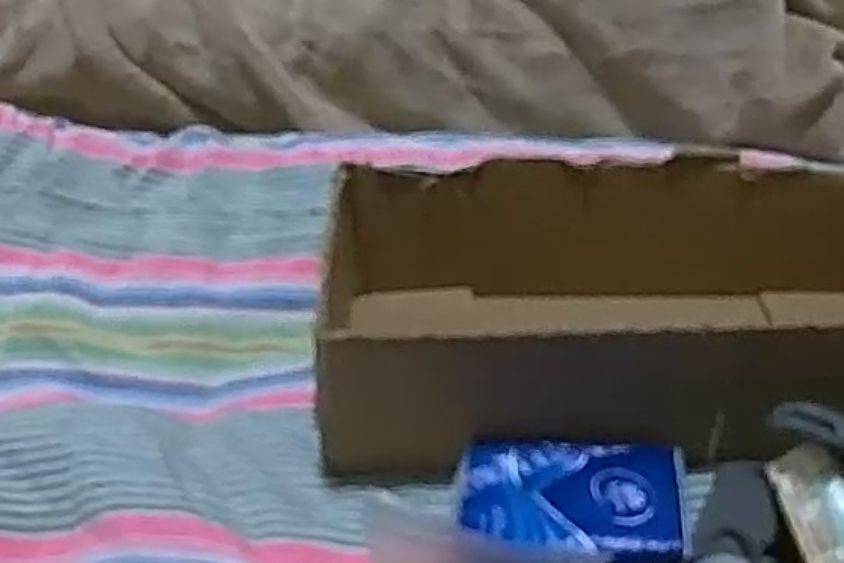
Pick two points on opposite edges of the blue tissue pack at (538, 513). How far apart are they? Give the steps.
Physical span ≈ 7.3 cm
Edge pixels: (458, 513), (684, 513)
Apparent span = 684 - 458 = 226 px
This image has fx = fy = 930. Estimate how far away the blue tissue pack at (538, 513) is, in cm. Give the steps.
Depth = focal length × physical span / apparent span = 930 × 7.3 / 226 = 30.0 cm
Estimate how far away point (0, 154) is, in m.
0.419
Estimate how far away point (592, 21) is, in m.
0.506
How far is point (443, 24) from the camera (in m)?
0.513
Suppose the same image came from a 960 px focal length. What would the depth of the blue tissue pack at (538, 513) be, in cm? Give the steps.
Depth = focal length × physical span / apparent span = 960 × 7.3 / 226 = 31.0 cm
